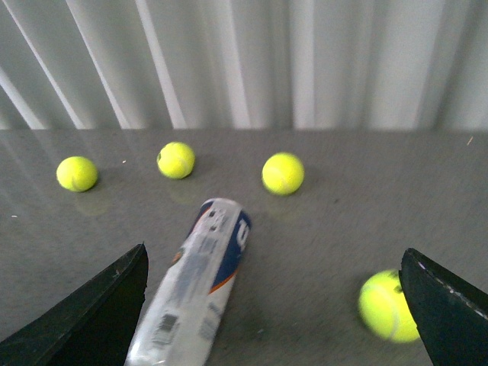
Prompt: How far in front of the end effector tip, along its axis, is the can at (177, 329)?
Response: 3.7 in ahead.

Prompt: quick check: the can left or right of the tool tip
Response: Confirmed: left.

